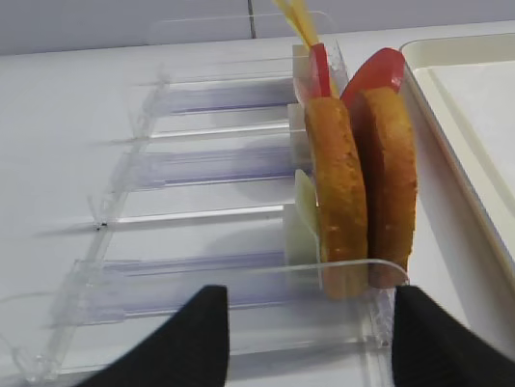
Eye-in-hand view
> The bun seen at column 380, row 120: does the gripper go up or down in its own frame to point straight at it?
up
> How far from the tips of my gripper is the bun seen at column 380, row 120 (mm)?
110
